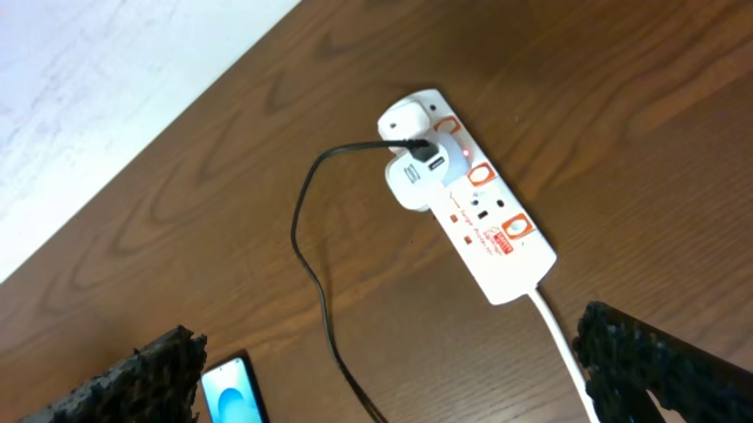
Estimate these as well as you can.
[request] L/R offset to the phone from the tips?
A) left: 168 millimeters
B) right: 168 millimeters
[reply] A)
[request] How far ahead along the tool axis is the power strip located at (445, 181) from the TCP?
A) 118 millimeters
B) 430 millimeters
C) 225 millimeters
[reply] C)
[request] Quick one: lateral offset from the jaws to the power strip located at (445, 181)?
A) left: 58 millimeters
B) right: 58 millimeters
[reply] B)
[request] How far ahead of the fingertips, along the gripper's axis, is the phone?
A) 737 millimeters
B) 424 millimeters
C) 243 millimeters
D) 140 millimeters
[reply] C)
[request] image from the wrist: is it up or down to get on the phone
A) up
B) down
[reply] B)
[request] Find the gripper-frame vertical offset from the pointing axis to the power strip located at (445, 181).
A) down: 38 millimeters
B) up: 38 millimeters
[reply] A)
